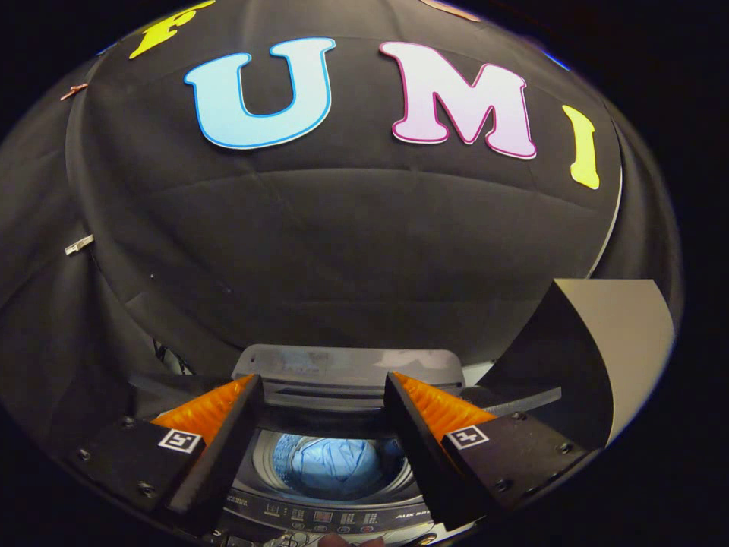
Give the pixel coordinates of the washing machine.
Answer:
(326, 516)

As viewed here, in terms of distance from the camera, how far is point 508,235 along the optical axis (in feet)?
1.821

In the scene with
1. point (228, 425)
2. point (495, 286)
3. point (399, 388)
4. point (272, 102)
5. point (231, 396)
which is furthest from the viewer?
point (495, 286)

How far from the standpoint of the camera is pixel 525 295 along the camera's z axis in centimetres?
68.5

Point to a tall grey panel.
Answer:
[600, 349]

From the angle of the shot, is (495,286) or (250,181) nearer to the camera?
(250,181)

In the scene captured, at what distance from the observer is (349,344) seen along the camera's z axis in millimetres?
802

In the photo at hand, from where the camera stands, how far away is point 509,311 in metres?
0.731

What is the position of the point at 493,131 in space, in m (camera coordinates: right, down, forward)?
(0.299, -0.352, 0.399)

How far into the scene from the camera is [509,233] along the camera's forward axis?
0.550 metres

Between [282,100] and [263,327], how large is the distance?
28.96 inches

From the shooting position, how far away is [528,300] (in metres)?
0.703

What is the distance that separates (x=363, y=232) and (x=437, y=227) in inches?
6.72

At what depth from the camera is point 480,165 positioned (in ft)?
1.487

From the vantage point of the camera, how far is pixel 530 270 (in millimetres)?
619

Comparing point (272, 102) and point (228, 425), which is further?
point (272, 102)

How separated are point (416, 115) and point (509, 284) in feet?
1.861

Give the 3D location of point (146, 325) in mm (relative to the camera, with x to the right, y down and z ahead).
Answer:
(-803, 219, 643)

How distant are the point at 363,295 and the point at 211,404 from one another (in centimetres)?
57.2
